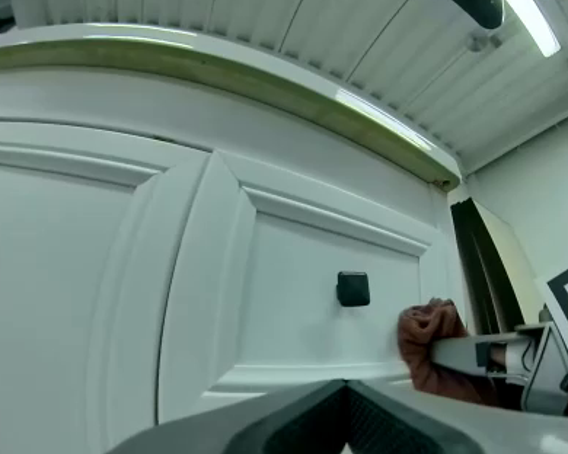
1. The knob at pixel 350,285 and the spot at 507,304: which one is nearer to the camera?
The knob at pixel 350,285.
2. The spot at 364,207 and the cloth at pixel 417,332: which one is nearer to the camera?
The cloth at pixel 417,332.
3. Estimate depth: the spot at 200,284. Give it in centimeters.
It's 15.5 cm away.
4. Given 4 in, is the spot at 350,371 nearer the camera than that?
No.
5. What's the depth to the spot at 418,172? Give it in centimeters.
About 29.9 cm.
